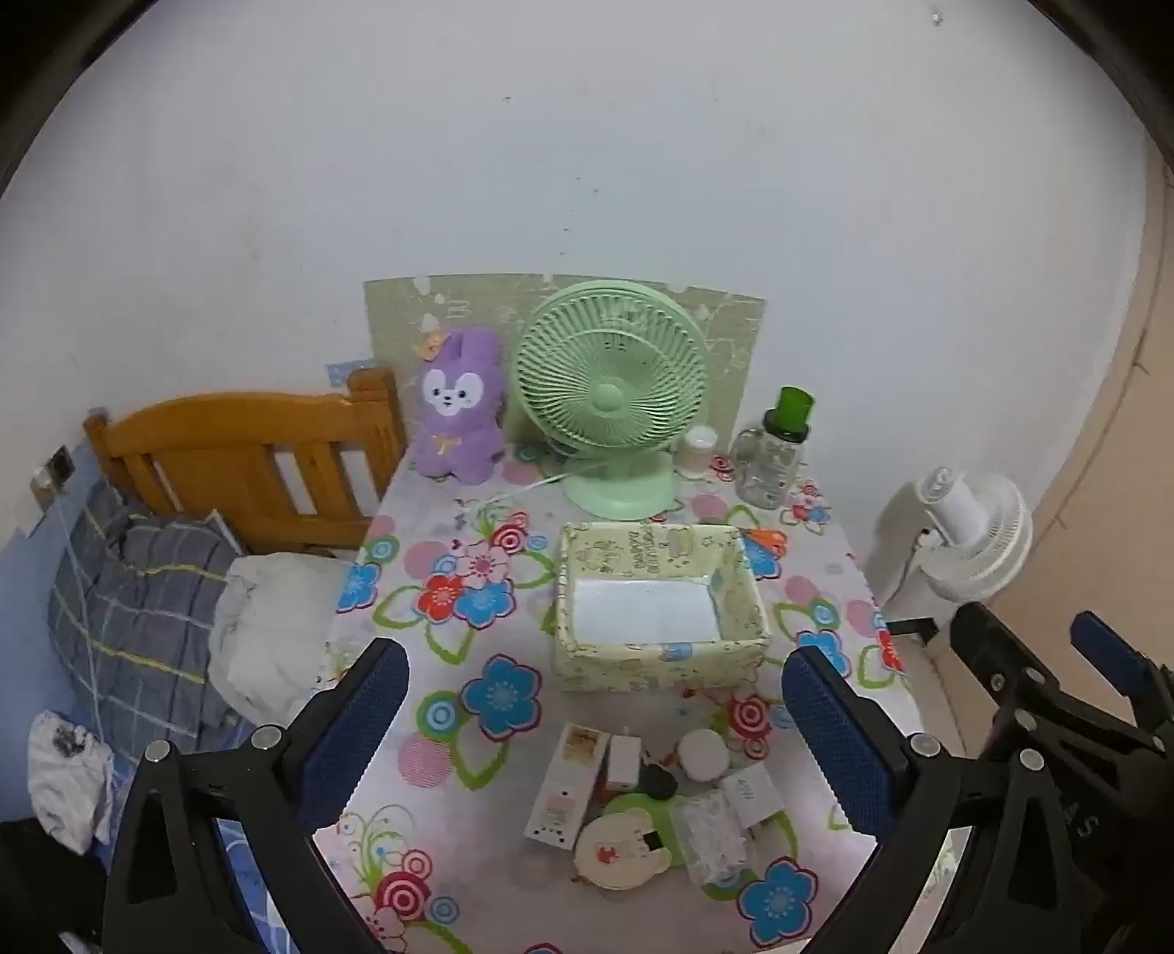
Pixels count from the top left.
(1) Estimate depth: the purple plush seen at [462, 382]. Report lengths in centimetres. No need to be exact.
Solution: 59cm
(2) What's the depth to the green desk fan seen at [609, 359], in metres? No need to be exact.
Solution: 0.42m
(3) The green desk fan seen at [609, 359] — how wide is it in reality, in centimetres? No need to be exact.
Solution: 21cm
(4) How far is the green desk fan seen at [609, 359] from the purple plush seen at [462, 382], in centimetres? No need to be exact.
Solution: 26cm
